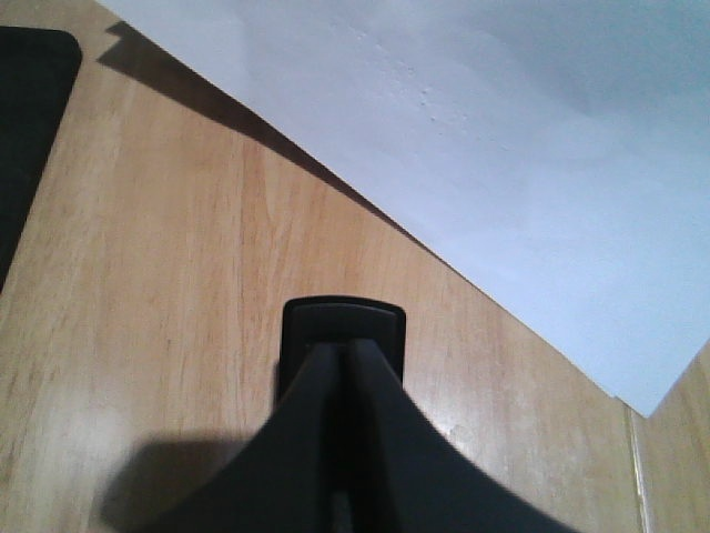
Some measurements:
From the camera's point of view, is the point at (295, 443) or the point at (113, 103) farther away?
My answer is the point at (113, 103).
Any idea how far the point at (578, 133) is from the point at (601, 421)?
I get 113 mm.
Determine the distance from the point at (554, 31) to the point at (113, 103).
Around 196 mm, point to point.
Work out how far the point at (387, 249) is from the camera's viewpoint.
I'd say 236 mm.
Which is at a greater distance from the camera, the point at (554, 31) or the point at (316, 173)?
It's the point at (316, 173).
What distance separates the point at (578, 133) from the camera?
Estimated at 224 mm.
